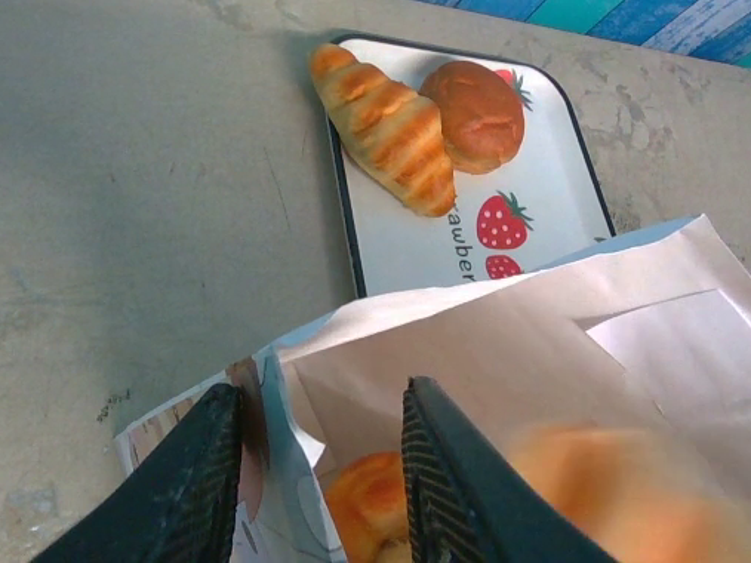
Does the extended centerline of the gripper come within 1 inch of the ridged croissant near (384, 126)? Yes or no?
No

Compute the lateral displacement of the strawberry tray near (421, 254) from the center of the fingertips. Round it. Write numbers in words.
Three inches to the right

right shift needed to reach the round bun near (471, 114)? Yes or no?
Yes

